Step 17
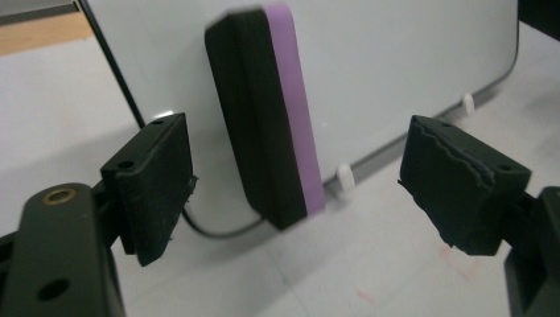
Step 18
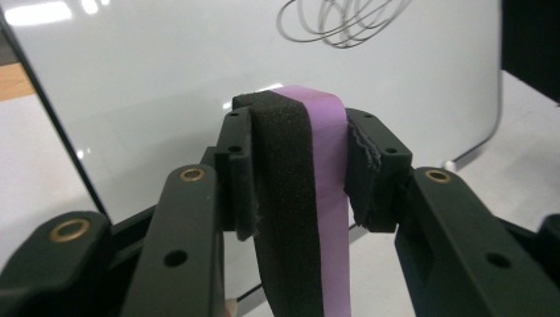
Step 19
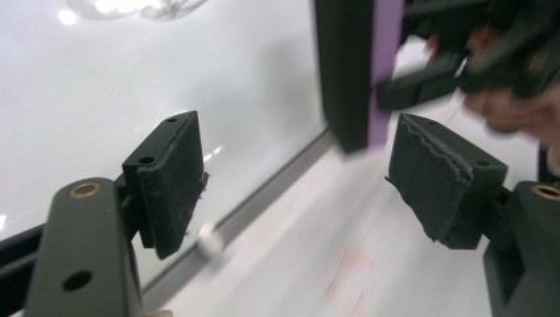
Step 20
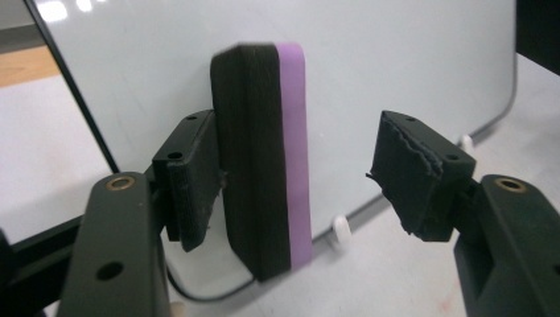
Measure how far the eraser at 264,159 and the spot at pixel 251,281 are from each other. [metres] approx. 0.101 m
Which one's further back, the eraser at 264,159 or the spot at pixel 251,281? the spot at pixel 251,281
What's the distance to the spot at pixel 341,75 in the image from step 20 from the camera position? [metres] approx. 0.196 m
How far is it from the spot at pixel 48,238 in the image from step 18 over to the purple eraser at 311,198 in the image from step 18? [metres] approx. 0.074 m
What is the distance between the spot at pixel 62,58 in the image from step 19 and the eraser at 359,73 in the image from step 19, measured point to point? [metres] approx. 0.158 m
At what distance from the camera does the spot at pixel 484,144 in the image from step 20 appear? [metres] approx. 0.327 m
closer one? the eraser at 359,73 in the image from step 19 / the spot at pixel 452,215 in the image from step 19 the spot at pixel 452,215 in the image from step 19
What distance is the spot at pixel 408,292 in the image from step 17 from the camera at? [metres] approx. 0.204 m
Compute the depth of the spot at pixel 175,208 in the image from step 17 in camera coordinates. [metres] approx. 0.090 m
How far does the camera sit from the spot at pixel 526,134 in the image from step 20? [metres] approx. 0.347 m
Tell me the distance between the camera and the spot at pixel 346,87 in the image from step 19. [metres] approx. 0.144 m
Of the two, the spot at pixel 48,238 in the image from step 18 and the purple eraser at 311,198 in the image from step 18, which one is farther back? the purple eraser at 311,198 in the image from step 18
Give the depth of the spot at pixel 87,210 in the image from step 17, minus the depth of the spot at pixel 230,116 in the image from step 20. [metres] -0.057 m
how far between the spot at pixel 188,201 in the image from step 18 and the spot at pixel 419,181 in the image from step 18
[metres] approx. 0.059 m
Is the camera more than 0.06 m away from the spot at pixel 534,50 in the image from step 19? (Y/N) Y
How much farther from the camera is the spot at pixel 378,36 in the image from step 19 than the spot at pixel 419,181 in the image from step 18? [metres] 0.055 m
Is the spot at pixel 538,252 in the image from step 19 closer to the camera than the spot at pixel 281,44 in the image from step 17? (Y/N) Y
